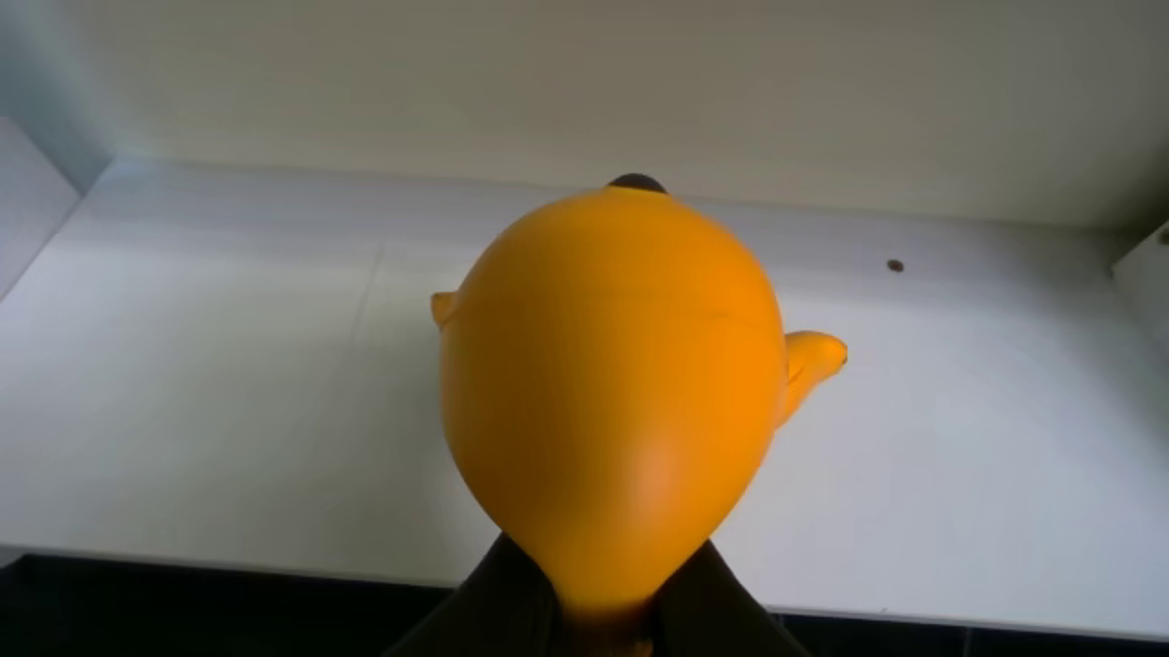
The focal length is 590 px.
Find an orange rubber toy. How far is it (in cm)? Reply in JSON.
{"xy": [627, 373], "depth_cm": 6.8}
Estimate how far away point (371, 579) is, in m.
0.204
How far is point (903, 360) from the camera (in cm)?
26.1
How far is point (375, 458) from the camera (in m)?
0.226
